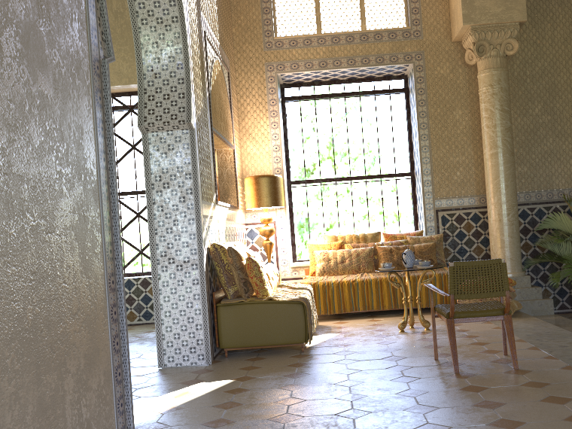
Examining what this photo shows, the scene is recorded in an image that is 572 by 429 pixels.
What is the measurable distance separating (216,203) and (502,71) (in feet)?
20.5

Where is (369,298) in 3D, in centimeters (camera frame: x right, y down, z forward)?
(156, 156, 1225)

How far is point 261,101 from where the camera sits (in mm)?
13846

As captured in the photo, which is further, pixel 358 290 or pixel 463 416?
pixel 358 290

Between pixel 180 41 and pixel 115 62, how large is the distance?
572 cm

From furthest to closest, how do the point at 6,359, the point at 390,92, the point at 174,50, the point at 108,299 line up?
the point at 390,92 > the point at 174,50 > the point at 108,299 > the point at 6,359

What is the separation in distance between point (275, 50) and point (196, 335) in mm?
7182

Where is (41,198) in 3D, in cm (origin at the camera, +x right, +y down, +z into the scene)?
(-145, -9, 405)

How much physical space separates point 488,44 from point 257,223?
5.74 m

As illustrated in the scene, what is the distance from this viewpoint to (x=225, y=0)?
43.2 ft

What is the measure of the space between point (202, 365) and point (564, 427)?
500cm

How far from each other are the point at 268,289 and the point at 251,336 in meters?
0.69

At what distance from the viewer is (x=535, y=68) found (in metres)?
13.5

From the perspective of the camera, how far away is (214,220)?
9959mm

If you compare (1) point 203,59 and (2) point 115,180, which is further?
(1) point 203,59

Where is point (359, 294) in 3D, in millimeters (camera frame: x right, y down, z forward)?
(1361, 1486, 12258)

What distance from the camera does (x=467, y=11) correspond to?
12522 mm

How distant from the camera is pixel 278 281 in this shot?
10.9 meters

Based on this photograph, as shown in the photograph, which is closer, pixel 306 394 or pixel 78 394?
pixel 78 394

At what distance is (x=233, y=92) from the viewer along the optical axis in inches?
526

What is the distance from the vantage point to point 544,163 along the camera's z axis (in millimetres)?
13427

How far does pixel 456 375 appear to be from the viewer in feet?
23.0

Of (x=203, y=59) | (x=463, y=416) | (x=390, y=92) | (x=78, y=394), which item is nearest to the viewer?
(x=78, y=394)
